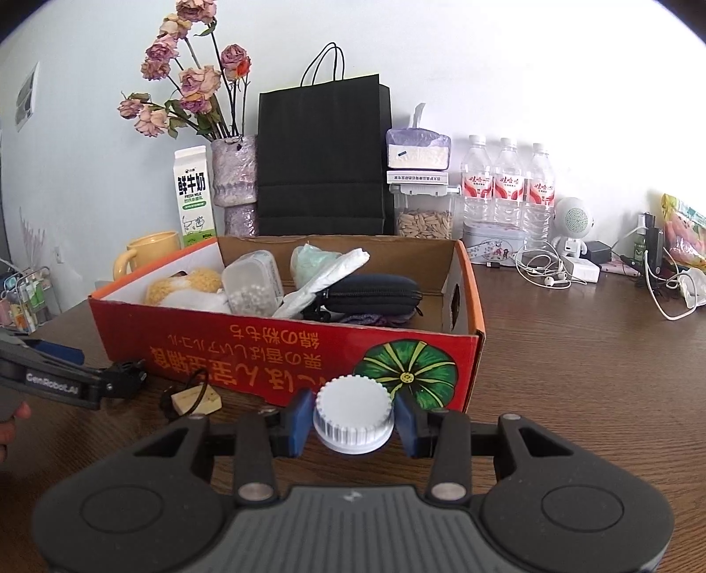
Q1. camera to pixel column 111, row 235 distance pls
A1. 36.5 inches.

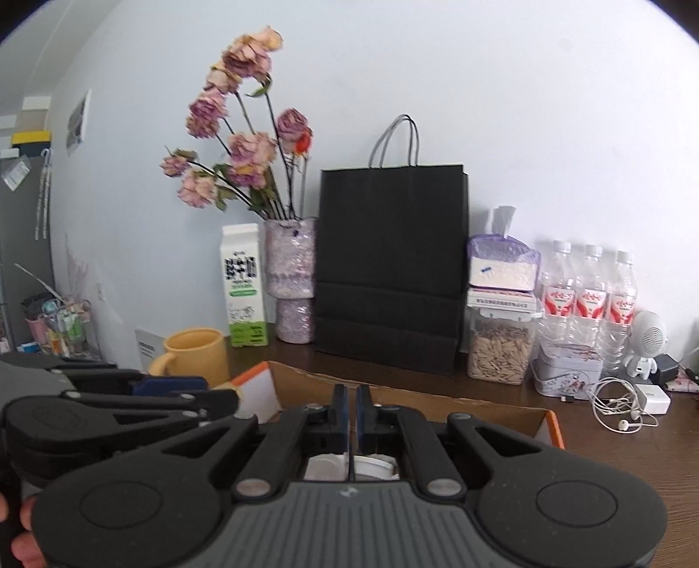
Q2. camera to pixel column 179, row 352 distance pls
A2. 15.8 inches.

